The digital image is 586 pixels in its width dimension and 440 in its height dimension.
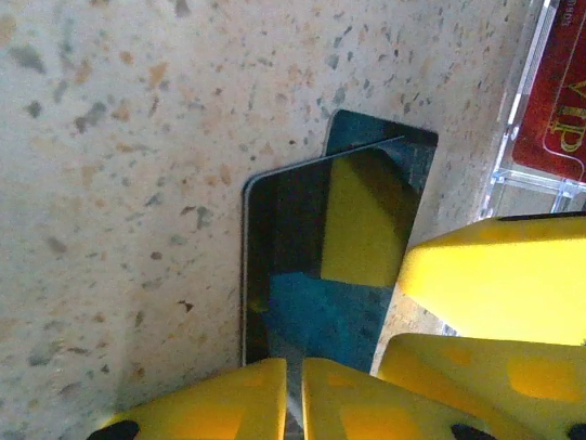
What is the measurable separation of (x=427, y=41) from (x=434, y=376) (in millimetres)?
75

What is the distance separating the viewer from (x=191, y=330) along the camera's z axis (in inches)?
2.80

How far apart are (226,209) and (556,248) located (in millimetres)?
98

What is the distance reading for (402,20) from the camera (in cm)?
8.9

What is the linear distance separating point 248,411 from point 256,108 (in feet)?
0.16

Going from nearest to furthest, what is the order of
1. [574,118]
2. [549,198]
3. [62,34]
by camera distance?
[62,34] < [574,118] < [549,198]

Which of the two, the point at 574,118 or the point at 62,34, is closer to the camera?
the point at 62,34

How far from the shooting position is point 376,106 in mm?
93

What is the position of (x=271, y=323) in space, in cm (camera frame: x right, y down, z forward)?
(-0.5, 2.2, 8.8)

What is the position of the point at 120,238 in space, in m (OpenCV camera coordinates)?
(-0.023, 0.003, 0.055)

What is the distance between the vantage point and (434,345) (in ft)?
0.27

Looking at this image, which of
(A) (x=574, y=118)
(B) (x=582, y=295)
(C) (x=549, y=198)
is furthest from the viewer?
(C) (x=549, y=198)

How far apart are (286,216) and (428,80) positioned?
5.7 cm

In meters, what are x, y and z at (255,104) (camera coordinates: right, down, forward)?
(-0.006, -0.018, 0.066)

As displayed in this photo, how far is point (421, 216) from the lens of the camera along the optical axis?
13.4 cm

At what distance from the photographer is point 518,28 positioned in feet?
0.48

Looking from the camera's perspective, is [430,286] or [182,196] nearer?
[182,196]

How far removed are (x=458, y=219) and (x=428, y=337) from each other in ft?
0.30

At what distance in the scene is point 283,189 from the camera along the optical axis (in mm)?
77

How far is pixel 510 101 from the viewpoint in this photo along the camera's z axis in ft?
0.54

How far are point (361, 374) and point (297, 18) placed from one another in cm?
6.4

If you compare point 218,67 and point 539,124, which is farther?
point 539,124

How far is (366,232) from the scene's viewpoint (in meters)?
0.11
